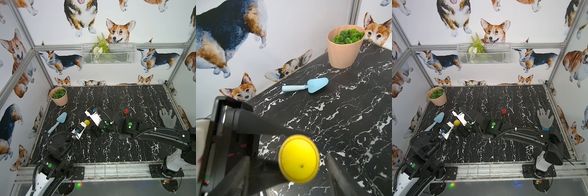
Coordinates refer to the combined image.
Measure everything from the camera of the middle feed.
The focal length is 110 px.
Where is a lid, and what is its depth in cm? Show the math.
Position in the image: (299, 158)
Endpoints: (278, 158), (319, 160)
Size in the image = √((319 − 278)² + (160 − 158)²) = 41 px
True size ≈ 3.3 cm
Depth = focal length × true size ÷ size in the image = 110 × 3.3 ÷ 41 = 8.9 cm
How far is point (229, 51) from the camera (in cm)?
41.7
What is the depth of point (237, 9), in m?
0.354
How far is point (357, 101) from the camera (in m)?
0.396
